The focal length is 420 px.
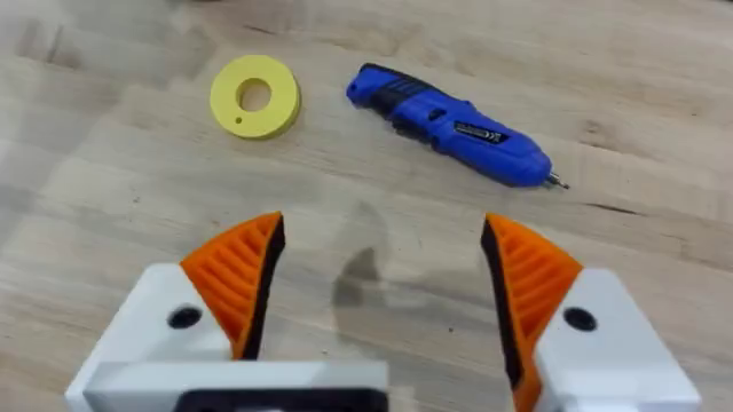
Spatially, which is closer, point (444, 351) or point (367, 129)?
point (444, 351)

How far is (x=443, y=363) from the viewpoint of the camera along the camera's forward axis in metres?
0.391

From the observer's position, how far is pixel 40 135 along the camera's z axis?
0.443 meters

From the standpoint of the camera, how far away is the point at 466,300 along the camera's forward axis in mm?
400

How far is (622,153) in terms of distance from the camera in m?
0.418

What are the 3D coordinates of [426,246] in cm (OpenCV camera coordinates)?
(5.4, 4.6, 41.0)

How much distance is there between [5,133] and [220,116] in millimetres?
238

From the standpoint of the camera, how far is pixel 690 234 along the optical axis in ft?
1.323

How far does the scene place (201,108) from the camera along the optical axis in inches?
17.42

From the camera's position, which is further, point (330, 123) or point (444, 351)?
point (330, 123)

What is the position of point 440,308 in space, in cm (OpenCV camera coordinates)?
(6.6, 10.4, 40.0)

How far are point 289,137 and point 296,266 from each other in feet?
0.432

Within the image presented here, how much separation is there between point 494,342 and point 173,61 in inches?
17.29

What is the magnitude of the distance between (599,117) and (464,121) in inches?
5.98

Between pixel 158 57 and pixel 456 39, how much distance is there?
0.322 metres

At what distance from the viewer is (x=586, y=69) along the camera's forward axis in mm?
435

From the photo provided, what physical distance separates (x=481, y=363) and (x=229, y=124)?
337 mm

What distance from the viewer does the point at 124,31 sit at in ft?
1.512

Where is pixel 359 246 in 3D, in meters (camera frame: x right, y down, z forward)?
(-0.012, 0.046, 0.412)

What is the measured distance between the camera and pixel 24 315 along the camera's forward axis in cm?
41.2

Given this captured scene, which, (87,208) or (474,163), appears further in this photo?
(87,208)
